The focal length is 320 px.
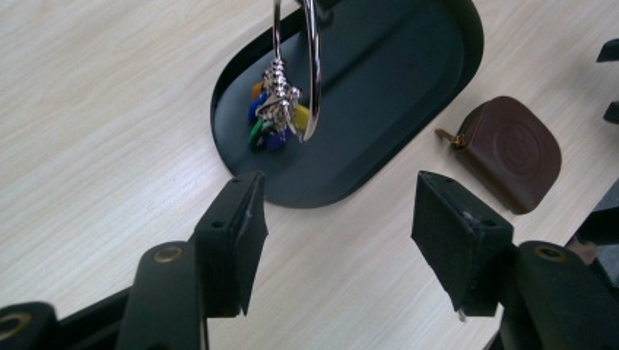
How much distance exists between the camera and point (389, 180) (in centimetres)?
30.6

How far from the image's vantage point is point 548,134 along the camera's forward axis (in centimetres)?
31.5

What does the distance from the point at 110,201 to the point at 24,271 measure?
7.6 centimetres

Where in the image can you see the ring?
(295, 66)

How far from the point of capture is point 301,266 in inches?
11.00

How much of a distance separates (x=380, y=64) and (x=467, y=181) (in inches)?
5.84

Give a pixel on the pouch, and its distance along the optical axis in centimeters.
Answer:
(510,153), 29.9 centimeters

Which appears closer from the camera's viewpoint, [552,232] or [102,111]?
[102,111]

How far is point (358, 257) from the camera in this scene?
29.1 centimetres

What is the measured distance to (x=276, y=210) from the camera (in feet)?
0.92

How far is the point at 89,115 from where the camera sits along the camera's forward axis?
0.853ft

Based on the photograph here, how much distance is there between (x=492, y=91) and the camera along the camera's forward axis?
34.3cm

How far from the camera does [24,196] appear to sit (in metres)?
0.24

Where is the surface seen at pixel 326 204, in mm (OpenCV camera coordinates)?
(15, 26, 284)

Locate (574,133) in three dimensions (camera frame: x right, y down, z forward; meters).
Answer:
(0.303, -0.048, 0.360)

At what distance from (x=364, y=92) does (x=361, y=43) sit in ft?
0.17

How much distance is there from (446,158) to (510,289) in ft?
0.89
